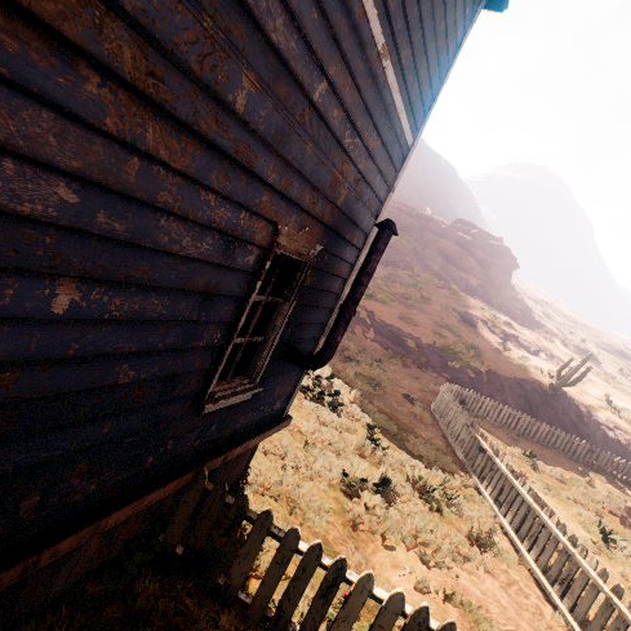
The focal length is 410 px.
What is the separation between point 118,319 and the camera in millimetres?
2190

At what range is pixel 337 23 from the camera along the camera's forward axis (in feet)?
8.74

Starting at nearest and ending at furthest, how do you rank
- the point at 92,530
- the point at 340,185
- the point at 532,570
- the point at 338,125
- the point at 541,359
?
the point at 92,530 < the point at 338,125 < the point at 340,185 < the point at 532,570 < the point at 541,359

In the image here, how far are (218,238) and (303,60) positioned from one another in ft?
4.09

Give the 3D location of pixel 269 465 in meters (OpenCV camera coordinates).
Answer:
(-0.75, 2.37, 6.64)

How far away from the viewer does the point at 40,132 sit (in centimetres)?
143

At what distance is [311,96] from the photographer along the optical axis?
2.79 metres

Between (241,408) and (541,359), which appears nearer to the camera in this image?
(241,408)

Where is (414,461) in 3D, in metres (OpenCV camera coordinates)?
(2.18, 3.20, 9.32)

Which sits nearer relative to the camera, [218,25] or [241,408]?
[218,25]

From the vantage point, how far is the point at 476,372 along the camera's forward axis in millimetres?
21107

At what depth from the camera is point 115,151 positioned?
5.68 feet

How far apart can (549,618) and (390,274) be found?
28387 millimetres

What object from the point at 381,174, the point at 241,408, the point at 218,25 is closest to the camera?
the point at 218,25

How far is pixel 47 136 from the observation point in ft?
4.79

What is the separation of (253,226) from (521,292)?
193 ft

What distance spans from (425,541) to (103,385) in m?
5.68

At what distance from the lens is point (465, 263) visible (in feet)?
147

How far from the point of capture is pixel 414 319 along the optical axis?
84.6 ft

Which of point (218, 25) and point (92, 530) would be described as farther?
point (92, 530)

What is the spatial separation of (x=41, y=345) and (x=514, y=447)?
15.6m

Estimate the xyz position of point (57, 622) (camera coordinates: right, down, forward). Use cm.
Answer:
(-191, 226, 308)

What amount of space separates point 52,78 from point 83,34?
0.19 m
